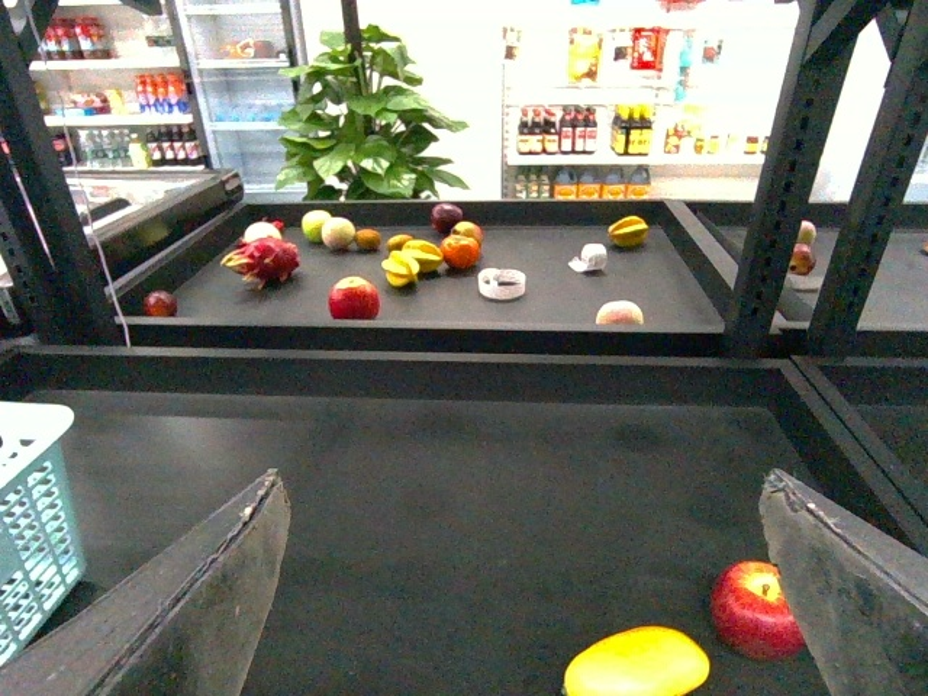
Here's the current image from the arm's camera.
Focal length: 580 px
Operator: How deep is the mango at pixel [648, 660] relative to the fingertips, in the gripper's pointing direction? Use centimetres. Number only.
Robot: 20.0
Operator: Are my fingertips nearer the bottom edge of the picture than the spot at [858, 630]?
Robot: no
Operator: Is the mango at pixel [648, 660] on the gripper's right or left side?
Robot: right
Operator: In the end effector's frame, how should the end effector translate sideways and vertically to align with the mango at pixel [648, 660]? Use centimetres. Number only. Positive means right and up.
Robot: (13.9, -37.4)
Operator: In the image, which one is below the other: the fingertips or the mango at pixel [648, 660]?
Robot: the mango at pixel [648, 660]
